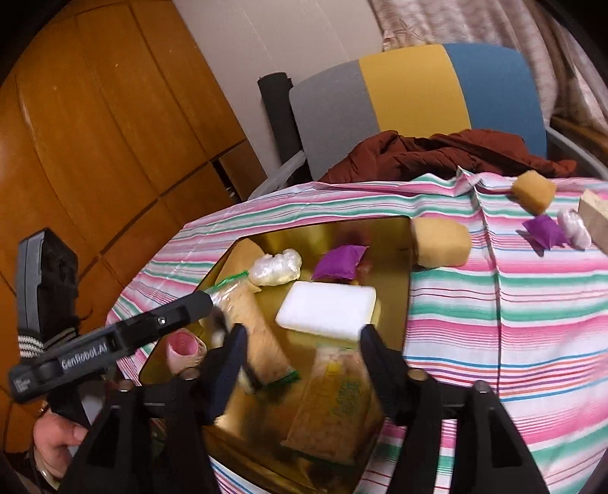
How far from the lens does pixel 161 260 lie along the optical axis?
2.226ft

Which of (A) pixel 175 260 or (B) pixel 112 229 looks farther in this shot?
(B) pixel 112 229

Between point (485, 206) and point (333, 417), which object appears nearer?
point (333, 417)

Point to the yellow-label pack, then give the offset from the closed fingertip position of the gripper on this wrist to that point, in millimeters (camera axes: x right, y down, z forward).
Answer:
(334, 403), offset (22, 64, 20)

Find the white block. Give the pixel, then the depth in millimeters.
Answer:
[326,310], 229 millimeters

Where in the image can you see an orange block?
(533,191)

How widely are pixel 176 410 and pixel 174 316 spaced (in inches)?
3.33

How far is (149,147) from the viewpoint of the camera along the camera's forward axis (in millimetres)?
790

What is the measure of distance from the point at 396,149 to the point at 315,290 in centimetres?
49.2

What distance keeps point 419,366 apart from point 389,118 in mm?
901

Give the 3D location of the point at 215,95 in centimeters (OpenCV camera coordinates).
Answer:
(-54.0, -104.4, 107.9)

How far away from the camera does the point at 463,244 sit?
0.648 feet

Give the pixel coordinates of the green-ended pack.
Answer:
(258, 330)

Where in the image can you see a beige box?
(594, 216)

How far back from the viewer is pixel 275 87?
0.926 metres

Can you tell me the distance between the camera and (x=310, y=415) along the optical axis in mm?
147

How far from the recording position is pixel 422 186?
0.342 metres

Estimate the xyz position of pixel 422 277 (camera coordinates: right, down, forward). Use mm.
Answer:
(128, 13, 227)

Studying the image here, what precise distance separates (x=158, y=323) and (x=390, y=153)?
586mm

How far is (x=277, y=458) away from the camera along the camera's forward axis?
14.4 cm

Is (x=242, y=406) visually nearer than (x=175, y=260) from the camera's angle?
Yes

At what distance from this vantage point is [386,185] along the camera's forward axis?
15.36 inches

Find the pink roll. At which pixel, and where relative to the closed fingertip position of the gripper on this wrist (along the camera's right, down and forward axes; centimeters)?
(186, 351), offset (-12.5, 5.5, 8.6)
